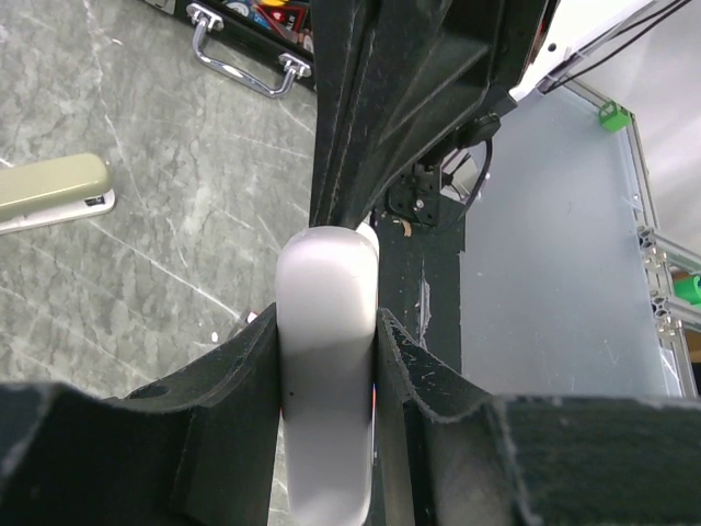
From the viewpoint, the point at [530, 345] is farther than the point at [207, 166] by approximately 11.3 centimeters.
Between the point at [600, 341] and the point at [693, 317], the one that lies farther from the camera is the point at [693, 317].
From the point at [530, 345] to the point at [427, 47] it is 47.6 centimeters.
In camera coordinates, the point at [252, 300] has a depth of 37.6 centimeters.
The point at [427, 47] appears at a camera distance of 10.6 centimeters.
